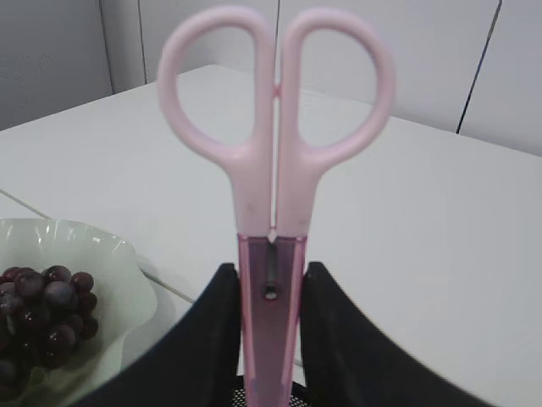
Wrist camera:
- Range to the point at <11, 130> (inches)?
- ~25.3 in.
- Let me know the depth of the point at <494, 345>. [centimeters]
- ~35.5 cm.
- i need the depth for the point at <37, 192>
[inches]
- ~20.0 in.
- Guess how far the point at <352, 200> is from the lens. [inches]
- ~21.0 in.
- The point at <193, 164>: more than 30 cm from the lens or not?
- Yes.
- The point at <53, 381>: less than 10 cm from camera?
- No.
